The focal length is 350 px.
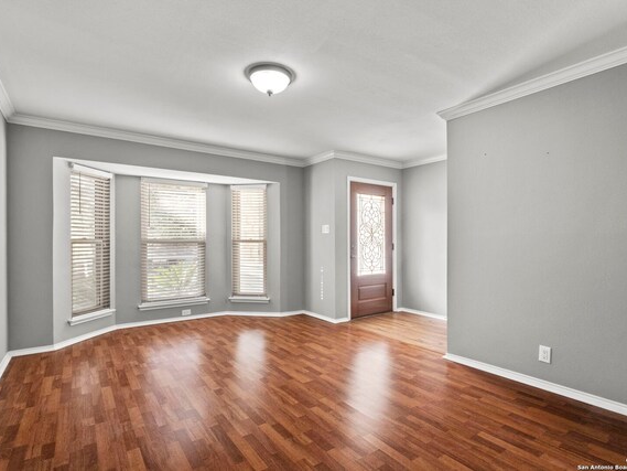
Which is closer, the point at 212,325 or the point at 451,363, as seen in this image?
the point at 451,363

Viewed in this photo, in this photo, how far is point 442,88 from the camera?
319 cm

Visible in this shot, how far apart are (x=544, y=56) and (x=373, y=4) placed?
1.51 metres

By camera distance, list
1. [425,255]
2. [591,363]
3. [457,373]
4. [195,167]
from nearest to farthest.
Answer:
[591,363] < [457,373] < [195,167] < [425,255]

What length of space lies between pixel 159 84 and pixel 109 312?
11.0 feet

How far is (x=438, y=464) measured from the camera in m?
1.97

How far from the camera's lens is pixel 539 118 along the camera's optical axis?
303 centimetres

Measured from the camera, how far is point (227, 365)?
3.57 m

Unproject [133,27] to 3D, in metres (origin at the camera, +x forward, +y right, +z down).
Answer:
(2.30, -1.17, -1.35)

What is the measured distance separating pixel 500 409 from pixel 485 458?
0.71 meters

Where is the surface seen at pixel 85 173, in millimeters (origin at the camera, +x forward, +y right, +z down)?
(4549, -2927, -792)

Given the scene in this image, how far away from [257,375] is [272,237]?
2908 mm

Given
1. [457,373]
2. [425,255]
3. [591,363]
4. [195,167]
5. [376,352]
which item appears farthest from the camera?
[425,255]

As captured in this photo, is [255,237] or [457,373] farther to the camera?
[255,237]

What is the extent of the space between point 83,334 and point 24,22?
12.0 feet

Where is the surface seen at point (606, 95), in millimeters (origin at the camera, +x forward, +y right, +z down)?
(2644, 2248, -1072)

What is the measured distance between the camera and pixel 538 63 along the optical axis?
2717mm

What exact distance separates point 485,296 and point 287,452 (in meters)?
2.37

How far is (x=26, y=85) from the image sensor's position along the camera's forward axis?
3.18 m

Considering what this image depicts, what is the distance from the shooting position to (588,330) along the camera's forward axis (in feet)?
8.90

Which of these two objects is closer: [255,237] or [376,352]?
[376,352]

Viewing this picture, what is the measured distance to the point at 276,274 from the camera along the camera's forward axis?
5.88 metres

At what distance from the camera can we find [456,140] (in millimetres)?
3681
